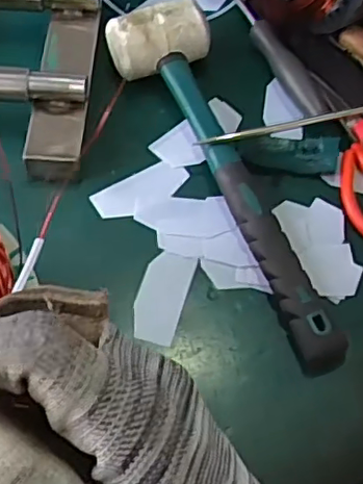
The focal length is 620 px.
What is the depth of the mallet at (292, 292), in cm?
41.6
